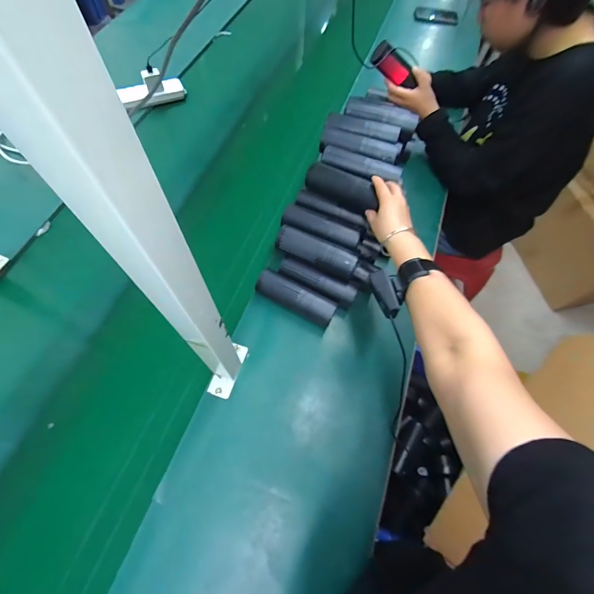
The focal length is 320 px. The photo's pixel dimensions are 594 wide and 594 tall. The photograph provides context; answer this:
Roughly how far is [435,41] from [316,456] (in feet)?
4.964

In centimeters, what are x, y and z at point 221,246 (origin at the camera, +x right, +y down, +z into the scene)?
(-16.2, -10.8, 69.2)

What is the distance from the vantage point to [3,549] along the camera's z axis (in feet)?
1.591

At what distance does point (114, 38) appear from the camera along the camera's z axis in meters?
1.063

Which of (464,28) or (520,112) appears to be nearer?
(520,112)

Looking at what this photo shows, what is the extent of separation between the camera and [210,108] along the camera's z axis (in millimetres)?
944

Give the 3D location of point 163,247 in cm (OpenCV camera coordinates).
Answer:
(-9.3, -3.5, 22.4)

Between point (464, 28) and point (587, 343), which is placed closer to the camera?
point (587, 343)

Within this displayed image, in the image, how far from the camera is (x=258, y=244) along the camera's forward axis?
73.4 cm

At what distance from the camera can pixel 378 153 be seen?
0.669 metres

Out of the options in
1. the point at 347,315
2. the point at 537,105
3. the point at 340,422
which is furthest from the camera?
the point at 537,105

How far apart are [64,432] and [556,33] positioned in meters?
1.212

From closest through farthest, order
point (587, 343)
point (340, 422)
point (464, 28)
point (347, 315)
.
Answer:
point (340, 422)
point (347, 315)
point (587, 343)
point (464, 28)

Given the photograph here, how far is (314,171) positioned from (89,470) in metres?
0.668

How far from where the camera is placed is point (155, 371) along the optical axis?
0.603 m

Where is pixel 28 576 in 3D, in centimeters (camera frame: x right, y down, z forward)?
(-39.6, 41.2, 47.4)

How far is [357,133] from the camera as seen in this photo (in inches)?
27.05

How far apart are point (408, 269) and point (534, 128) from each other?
2.025 ft

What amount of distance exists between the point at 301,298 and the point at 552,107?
0.711 meters

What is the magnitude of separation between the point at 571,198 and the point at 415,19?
104.7 centimetres

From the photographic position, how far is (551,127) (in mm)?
747

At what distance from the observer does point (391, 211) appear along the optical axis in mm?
533

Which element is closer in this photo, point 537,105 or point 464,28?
point 537,105
